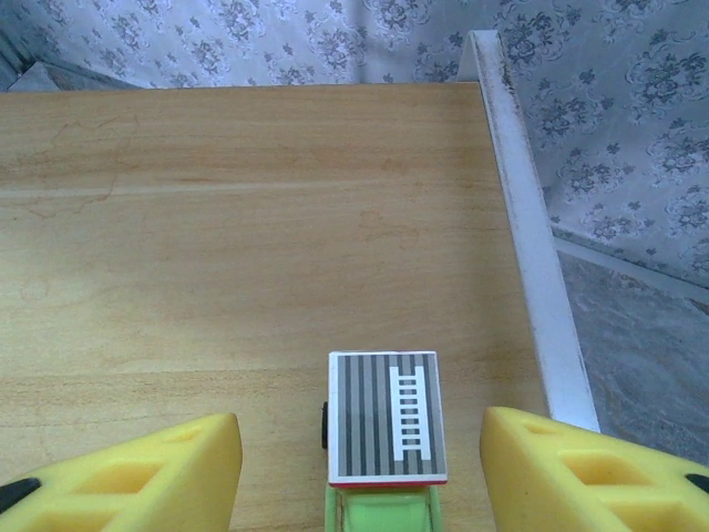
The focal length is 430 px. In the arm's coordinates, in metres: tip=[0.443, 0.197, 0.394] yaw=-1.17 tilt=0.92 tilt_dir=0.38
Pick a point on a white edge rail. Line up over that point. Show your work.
White edge rail: pixel (483, 63)
Spot straight below the gripper: (360, 431)
Offset right in the picture: about 0.049 m
Offset up in the picture: about 0.129 m
Picture right, in the arm's axes = (cos(yaw), sin(yaw)) = (cos(-1.17), sin(-1.17)) = (0.390, -0.921)
Picture up, in the arm's axes = (-sin(yaw), cos(yaw)) = (0.921, 0.390)
Move = offset right * picture right + offset up * picture up = 0.049 * (0.390, -0.921) + 0.129 * (0.921, 0.390) = (0.138, 0.005) m
New position = tip + move = (0.443, 0.197) + (0.138, 0.005) = (0.581, 0.202) m
Distance to move = sqrt(0.138^2 + 0.005^2) = 0.138 m
Lined up before the move (within 0.02 m)? 0.138 >= 0.02, so no
